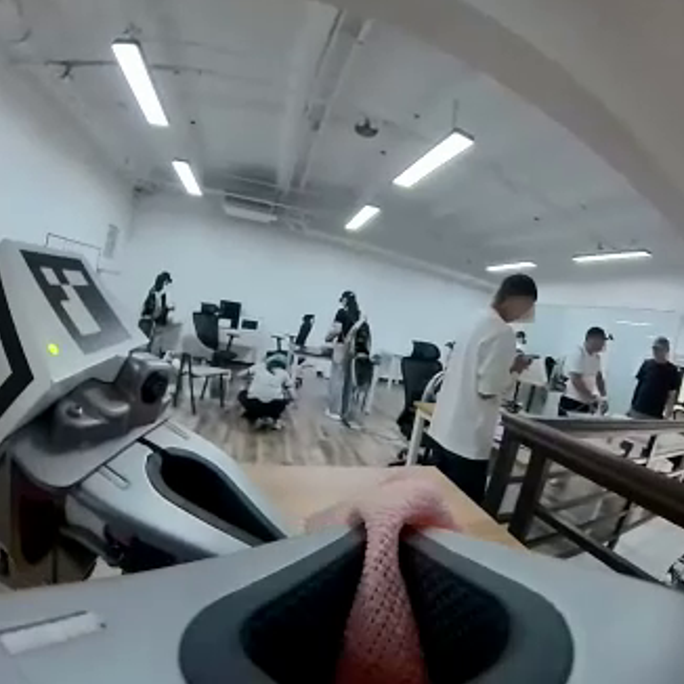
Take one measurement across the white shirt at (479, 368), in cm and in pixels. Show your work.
Physical size ≈ 68.6 cm
Endpoints: (455, 454), (496, 313)
Apparent size = √((496 − 455)² + (454 − 313)²) = 147 px
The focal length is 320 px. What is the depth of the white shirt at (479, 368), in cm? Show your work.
Distance = focal length × physical size ÷ apparent size = 320 × 68.6 ÷ 147 = 149.3 cm
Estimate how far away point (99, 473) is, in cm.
9.3
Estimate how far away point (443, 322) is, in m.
6.493
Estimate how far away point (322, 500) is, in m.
0.825
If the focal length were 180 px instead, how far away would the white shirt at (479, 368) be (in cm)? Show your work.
Distance = focal length × physical size ÷ apparent size = 180 × 68.6 ÷ 147 = 84.0 cm
